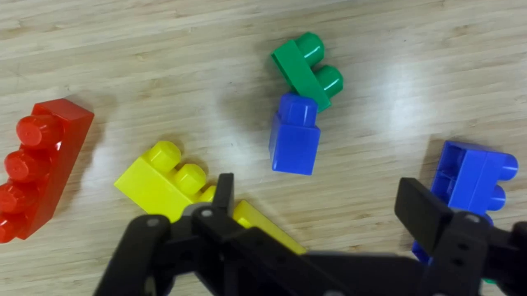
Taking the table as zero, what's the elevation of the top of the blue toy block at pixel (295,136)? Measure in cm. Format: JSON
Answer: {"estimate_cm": 6.1}
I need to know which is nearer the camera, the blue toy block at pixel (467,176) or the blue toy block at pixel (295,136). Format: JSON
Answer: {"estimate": "blue toy block at pixel (295,136)"}
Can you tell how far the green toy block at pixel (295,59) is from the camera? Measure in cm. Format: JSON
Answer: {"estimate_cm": 23.3}
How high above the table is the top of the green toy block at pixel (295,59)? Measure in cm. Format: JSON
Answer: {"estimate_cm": 3.8}
